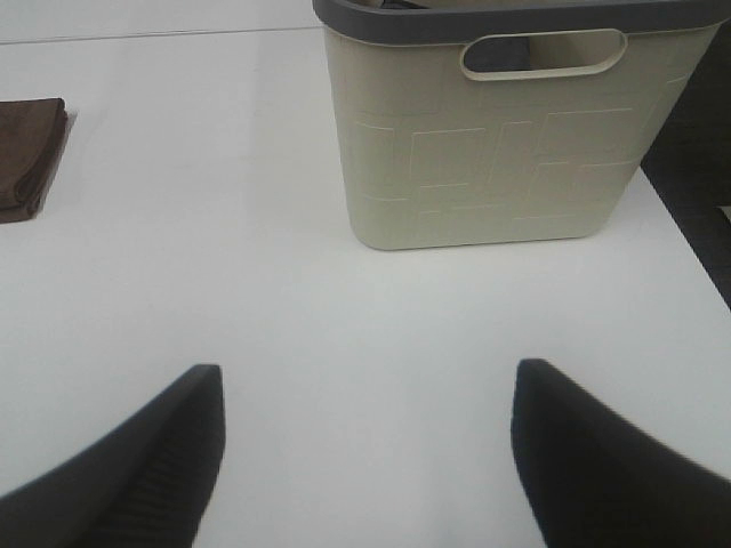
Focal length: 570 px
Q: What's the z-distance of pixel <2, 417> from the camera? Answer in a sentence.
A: The camera depth at pixel <2, 417> is 37.6 cm.
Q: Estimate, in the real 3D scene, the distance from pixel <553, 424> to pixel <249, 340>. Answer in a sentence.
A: The distance separating pixel <553, 424> and pixel <249, 340> is roughly 33.7 cm.
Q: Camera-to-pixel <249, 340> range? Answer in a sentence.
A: Looking through the camera, pixel <249, 340> is about 41.5 cm away.
